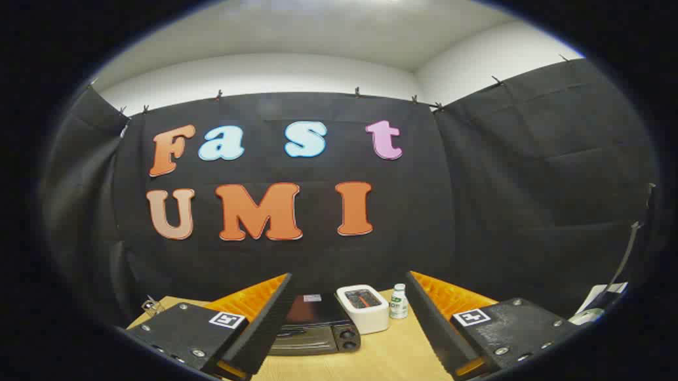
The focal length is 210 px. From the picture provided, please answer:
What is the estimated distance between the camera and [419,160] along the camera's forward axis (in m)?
1.07

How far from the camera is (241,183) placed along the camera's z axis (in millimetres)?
838

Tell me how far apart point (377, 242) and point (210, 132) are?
0.97 metres

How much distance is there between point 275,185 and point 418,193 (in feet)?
2.25

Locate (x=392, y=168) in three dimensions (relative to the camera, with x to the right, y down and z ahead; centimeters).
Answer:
(25.7, -12.6, 101.4)

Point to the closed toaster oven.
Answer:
(316, 327)

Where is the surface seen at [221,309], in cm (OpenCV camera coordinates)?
(-6.2, 6.8, 8.1)

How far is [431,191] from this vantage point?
1.06 meters

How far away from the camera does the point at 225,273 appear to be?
0.77m

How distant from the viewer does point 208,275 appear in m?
0.75

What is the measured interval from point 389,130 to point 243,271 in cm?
103.8

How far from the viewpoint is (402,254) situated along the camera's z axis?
96.2cm

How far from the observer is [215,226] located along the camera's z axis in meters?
0.79

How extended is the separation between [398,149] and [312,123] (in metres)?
0.45

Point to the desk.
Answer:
[378, 364]

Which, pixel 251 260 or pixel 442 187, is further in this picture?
pixel 442 187

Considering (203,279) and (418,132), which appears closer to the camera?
(203,279)

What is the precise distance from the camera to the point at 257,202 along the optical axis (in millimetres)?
845
